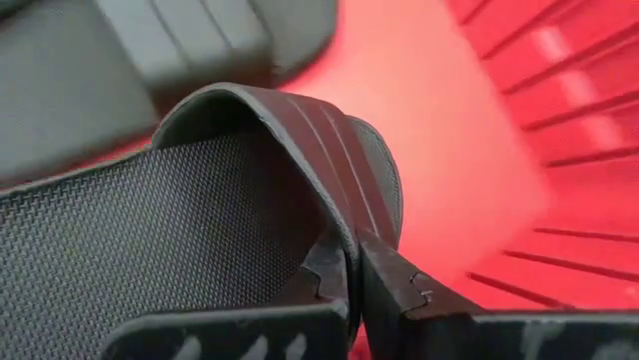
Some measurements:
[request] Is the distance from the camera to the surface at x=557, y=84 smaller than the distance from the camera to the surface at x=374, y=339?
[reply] No.
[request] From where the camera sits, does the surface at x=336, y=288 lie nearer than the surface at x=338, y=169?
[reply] Yes.
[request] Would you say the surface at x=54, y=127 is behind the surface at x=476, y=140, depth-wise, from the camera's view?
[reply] No.
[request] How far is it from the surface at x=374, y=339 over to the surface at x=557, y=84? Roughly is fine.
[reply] I get 214 millimeters.
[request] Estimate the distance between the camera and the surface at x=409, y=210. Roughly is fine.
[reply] 242 millimeters, roughly.
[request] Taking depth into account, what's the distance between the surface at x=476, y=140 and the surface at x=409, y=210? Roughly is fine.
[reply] I'd say 78 millimeters.
